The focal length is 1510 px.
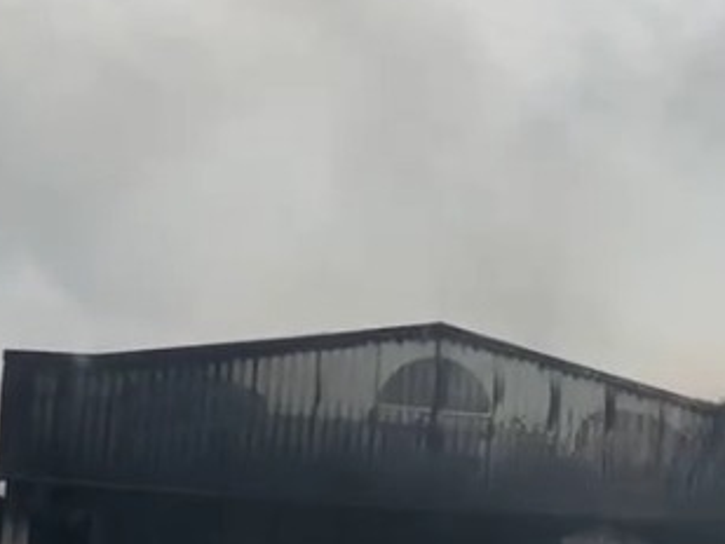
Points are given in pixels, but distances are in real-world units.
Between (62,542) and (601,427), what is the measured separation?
673 cm

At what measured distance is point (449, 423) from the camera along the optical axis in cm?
1837

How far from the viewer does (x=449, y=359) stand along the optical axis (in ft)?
60.9

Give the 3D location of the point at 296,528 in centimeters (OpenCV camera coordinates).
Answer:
(-87, 345, 2047)

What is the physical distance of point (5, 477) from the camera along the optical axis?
57.5ft

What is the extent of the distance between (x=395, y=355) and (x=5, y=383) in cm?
439

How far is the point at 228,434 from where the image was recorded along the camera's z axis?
1803 cm

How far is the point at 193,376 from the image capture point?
18111 millimetres

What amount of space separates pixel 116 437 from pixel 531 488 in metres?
4.88

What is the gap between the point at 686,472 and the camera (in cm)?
1855

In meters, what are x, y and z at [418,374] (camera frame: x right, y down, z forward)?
(0.69, 1.24, 18.50)

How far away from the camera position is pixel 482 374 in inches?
731

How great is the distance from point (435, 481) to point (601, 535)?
7.24ft

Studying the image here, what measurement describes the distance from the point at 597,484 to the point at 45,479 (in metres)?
6.42

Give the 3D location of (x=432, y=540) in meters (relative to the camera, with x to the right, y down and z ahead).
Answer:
(0.95, 3.69, 20.68)

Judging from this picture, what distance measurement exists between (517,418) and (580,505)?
133 cm

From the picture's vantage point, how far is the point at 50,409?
17702mm

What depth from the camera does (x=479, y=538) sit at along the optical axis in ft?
66.9
